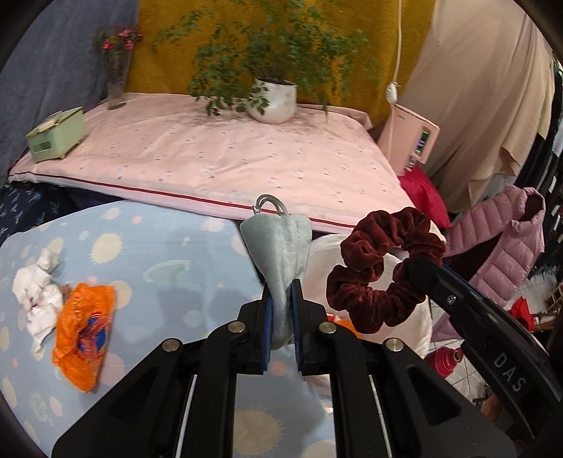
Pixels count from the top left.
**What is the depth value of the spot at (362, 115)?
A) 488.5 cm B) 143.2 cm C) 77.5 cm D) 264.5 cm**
C

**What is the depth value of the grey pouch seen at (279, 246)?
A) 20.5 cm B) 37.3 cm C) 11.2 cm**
C

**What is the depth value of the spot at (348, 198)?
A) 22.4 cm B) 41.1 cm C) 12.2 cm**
B

